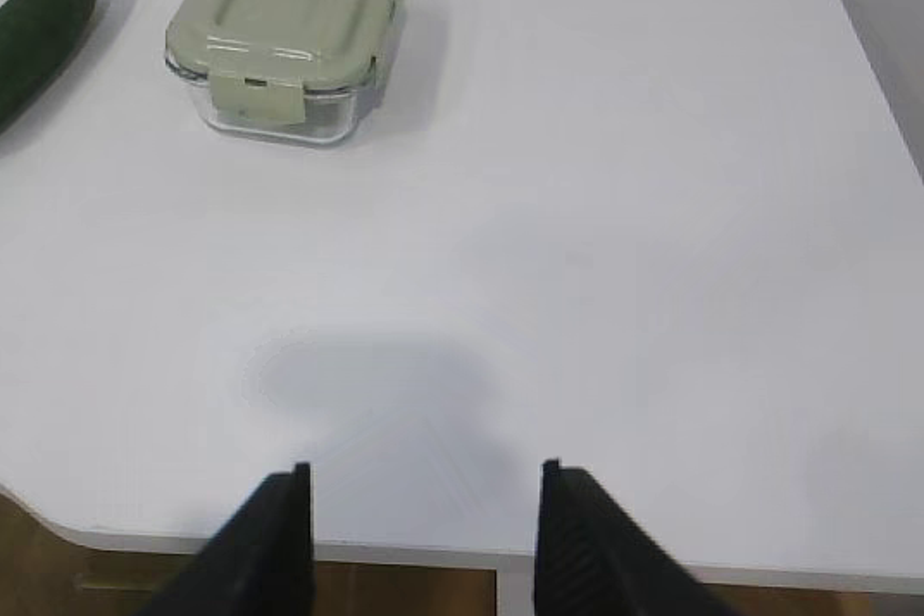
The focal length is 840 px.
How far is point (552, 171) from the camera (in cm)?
44.1
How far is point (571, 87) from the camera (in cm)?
48.2
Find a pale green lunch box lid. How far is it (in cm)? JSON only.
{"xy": [273, 33], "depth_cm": 39.0}
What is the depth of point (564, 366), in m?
0.371
